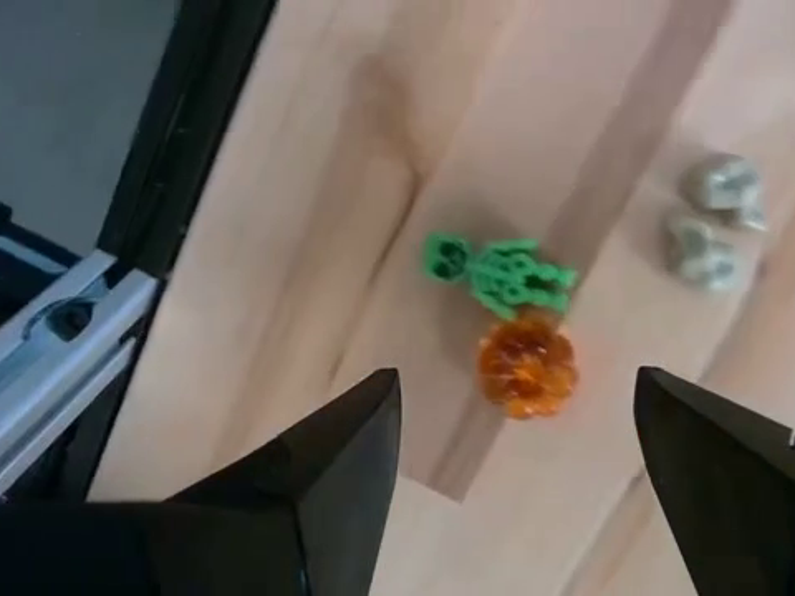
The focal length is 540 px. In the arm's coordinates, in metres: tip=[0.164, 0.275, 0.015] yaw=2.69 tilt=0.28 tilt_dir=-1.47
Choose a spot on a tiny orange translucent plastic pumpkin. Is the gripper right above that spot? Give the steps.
Tiny orange translucent plastic pumpkin: at (524, 368)
Going straight down, the gripper lands at: (531, 371)
Error right in the picture ≈ -0.001 m
Error up in the picture ≈ 0.000 m
Picture right, in the arm's axes = (cos(yaw), sin(yaw)) = (cos(2.69), sin(2.69)) = (-0.900, 0.436)
Picture up, in the arm's axes = (-sin(yaw), cos(yaw)) = (-0.436, -0.900)
Move = error right × picture right + error up × picture up = -0.001 × (-0.900, 0.436) + 0.000 × (-0.436, -0.900) = (0.001, 0.000) m
Target = tip + move = (0.164, 0.275) + (0.001, 0.000) = (0.165, 0.275) m
Length of the move = √(0.001² + 0.000²) = 0.001 m
Lined up (within 0.02 m)? 0.001 < 0.02, so yes
